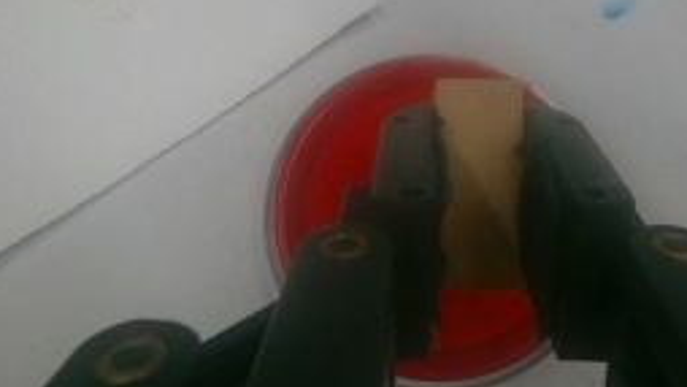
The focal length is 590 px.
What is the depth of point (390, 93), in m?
0.15
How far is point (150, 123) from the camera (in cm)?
15.2
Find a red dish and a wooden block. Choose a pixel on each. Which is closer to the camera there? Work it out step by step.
Red dish: pixel (323, 150), depth ~ 13.9 cm
Wooden block: pixel (480, 179), depth ~ 9.6 cm
Depths: 9.6 < 13.9
Closer: wooden block
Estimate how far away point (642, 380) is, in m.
0.07
